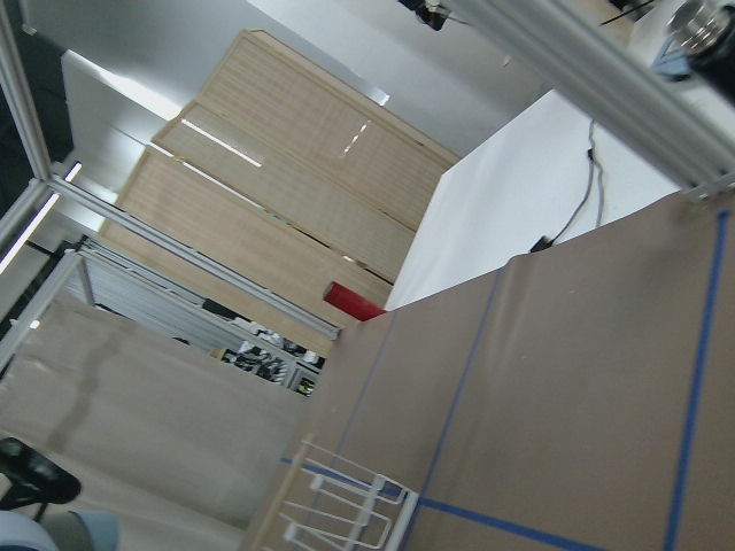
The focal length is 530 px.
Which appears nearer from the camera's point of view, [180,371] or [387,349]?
[387,349]

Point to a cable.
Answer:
(601, 189)

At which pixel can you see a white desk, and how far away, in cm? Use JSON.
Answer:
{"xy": [518, 194], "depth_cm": 125.9}

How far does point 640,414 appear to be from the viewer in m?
0.517

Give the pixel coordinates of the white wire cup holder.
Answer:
(339, 505)

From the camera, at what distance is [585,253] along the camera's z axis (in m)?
0.728

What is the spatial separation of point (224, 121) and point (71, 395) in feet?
3.946

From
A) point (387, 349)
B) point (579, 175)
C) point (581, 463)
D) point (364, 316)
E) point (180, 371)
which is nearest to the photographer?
point (581, 463)

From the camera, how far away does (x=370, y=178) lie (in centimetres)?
241.9

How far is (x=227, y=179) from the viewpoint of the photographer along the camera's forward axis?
1998 mm

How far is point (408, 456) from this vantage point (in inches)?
34.50

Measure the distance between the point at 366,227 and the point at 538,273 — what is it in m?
1.505

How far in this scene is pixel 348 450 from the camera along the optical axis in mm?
1104

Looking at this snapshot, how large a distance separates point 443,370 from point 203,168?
1.400 metres

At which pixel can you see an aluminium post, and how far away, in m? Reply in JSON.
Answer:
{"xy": [609, 99], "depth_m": 0.508}

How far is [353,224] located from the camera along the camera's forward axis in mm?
2241

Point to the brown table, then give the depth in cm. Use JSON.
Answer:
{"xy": [552, 378], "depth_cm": 65.8}

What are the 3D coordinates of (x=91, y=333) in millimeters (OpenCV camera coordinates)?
(-991, 215, 1898)

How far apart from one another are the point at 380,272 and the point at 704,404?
171.7cm

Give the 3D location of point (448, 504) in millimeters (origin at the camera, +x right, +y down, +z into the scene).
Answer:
(109, 311, 714)

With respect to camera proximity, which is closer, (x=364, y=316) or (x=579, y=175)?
(x=579, y=175)

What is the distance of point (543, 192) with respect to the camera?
1.151 meters
